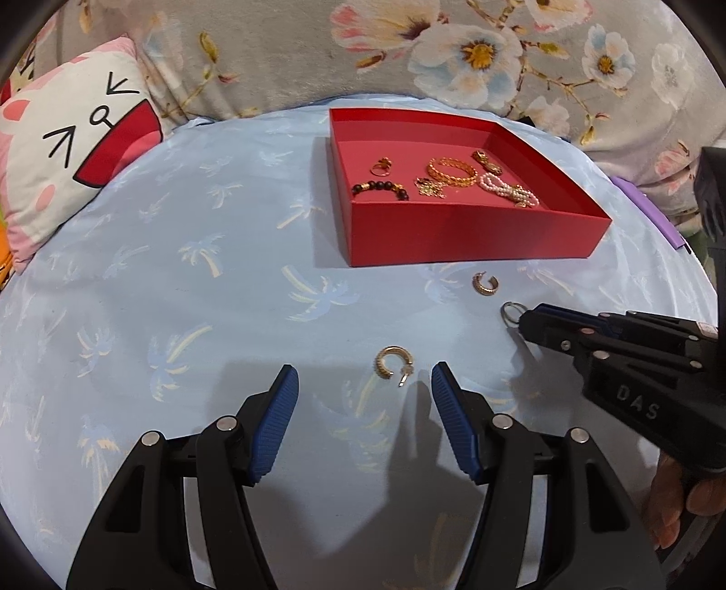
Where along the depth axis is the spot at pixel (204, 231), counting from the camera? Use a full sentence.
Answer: Measured from the camera, the spot at pixel (204, 231) is 201 millimetres away.
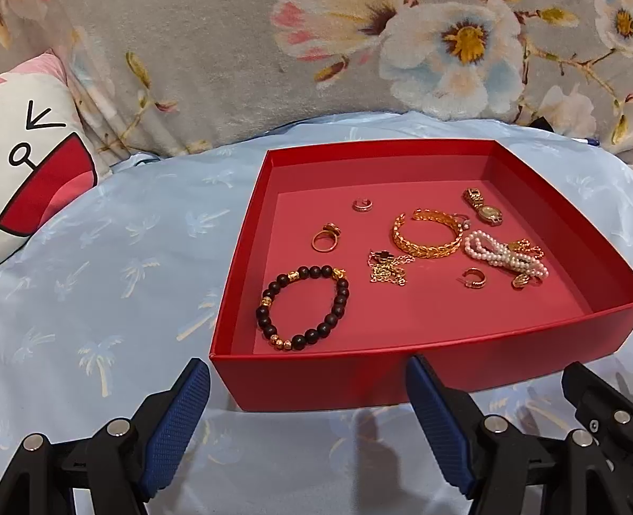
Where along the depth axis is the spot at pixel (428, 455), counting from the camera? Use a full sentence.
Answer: Measured from the camera, the spot at pixel (428, 455) is 122 millimetres away.
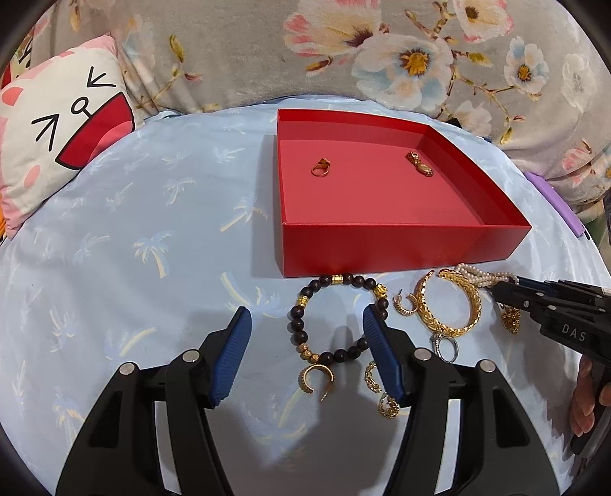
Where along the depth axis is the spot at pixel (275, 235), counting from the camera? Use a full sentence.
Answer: Measured from the camera, the spot at pixel (275, 235) is 187 millimetres away.
